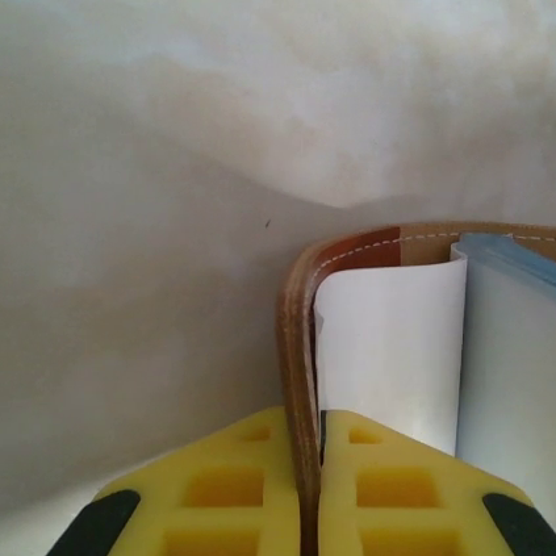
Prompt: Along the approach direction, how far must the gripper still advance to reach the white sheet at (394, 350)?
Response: 2.1 cm ahead.

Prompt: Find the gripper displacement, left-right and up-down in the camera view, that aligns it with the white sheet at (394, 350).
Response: Go 1.8 cm right and 0.4 cm up.

